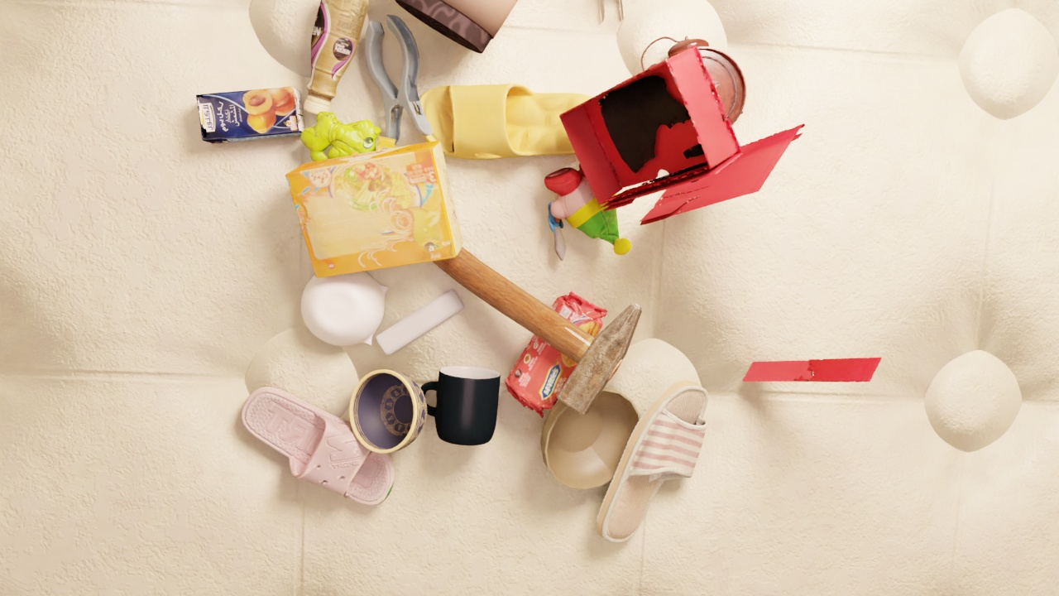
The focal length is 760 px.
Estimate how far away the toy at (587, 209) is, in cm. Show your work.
Edge pixels: (562, 168), (562, 259)
Physical size ≈ 12.4 cm
Size in pixels = 259 - 168 = 91 px
Distance = focal length × physical size / size in pixels = 760 × 12.4 / 91 = 103.6 cm
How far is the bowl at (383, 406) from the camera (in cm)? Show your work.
Edge pixels: (386, 369), (386, 454)
Physical size ≈ 11.8 cm
Size in pixels = 454 - 369 = 85 px
Distance = focal length × physical size / size in pixels = 760 × 11.8 / 85 = 105.5 cm
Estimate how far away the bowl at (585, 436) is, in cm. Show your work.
Edge pixels: (603, 391), (603, 486)
Physical size ≈ 13.4 cm
Size in pixels = 486 - 391 = 95 px
Distance = focal length × physical size / size in pixels = 760 × 13.4 / 95 = 107.2 cm
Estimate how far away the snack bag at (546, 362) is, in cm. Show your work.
Edge pixels: (586, 299), (522, 404)
Physical size ≈ 17.2 cm
Size in pixels = √((586 - 522)² + (404 - 299)²) = 123 px
Distance = focal length × physical size / size in pixels = 760 × 17.2 / 123 = 106.3 cm
